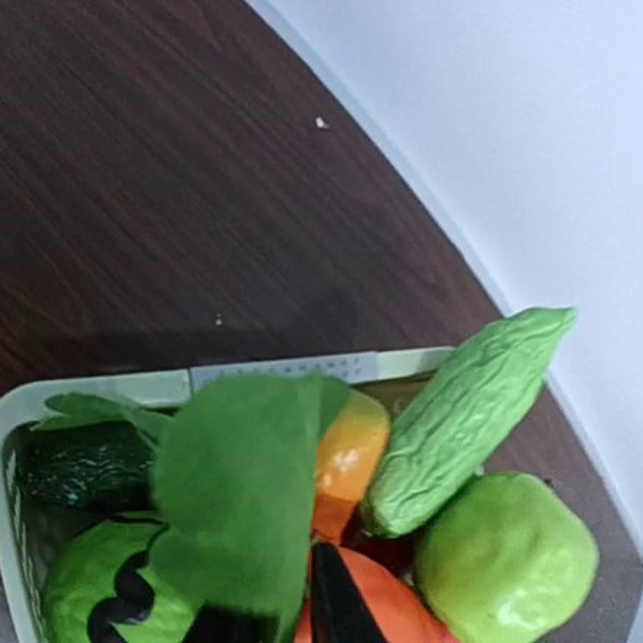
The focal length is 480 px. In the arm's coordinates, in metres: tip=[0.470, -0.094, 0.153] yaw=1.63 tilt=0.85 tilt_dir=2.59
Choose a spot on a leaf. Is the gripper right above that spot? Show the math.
Leaf: pixel (82, 409)
Going straight down, the gripper lands at: (145, 497)
Gap right in the image ≈ -0.032 m
Gap up in the image ≈ 0.032 m
Image right, in the arm's axes = (cos(yaw), sin(yaw)) = (cos(1.63), sin(1.63)) = (-0.059, 0.998)
Image up, in the arm's axes = (-sin(yaw), cos(yaw)) = (-0.998, -0.059)
Move = gap right × image right + gap up × image up = -0.032 × (-0.059, 0.998) + 0.032 × (-0.998, -0.059) = (-0.030, -0.034) m
Target = tip + move = (0.470, -0.094) + (-0.030, -0.034) = (0.440, -0.128) m
Distance to move = √((-0.030)² + (-0.034)²) = 0.045 m
Lined up (within 0.02 m)? 0.045 ≥ 0.02, so no
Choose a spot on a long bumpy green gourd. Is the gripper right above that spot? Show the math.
Long bumpy green gourd: pixel (488, 383)
Going straight down, the gripper lands at: (145, 497)
Gap right in the image ≈ 0.110 m
Gap up in the image ≈ 0.045 m
Image right, in the arm's axes = (cos(yaw), sin(yaw)) = (cos(1.63), sin(1.63)) = (-0.059, 0.998)
Image up, in the arm's axes = (-sin(yaw), cos(yaw)) = (-0.998, -0.059)
Move = gap right × image right + gap up × image up = 0.110 × (-0.059, 0.998) + 0.045 × (-0.998, -0.059) = (-0.051, 0.107) m
Target = tip + move = (0.470, -0.094) + (-0.051, 0.107) = (0.419, 0.013) m
Distance to move = √((-0.051)² + 0.107²) = 0.119 m
Lined up (within 0.02 m)? 0.119 ≥ 0.02, so no
